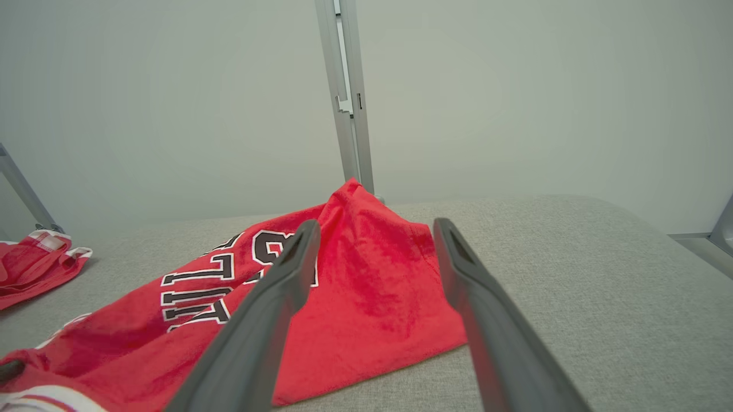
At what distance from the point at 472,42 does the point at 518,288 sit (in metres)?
0.516

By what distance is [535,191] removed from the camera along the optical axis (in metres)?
0.712

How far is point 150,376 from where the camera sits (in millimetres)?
210

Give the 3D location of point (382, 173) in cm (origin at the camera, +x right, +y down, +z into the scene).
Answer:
(4.0, -8.2, 72.6)

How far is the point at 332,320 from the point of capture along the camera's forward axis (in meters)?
0.250

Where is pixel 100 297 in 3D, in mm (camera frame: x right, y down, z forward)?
(-311, 108, 319)

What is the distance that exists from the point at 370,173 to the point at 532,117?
0.393 metres

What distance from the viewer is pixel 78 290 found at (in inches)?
13.15

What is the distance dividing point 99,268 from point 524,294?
1.717 ft

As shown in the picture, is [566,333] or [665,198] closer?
[566,333]

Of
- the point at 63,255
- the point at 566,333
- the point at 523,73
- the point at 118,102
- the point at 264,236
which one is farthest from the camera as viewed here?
the point at 118,102

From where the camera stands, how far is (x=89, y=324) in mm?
222

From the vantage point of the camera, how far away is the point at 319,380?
0.203 meters

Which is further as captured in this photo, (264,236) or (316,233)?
(264,236)

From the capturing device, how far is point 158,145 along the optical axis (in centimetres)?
71.4

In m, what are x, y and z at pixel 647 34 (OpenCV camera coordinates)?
(0.564, -0.344, 0.538)

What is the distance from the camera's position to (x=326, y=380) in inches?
8.04

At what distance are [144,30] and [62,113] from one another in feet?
1.134

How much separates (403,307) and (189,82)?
693 mm

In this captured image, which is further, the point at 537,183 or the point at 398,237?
the point at 537,183

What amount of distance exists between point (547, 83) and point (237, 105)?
2.262 ft

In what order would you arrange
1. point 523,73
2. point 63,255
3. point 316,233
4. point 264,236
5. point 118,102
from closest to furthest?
point 316,233 → point 264,236 → point 63,255 → point 523,73 → point 118,102

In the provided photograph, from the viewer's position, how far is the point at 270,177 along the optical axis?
2.428 feet
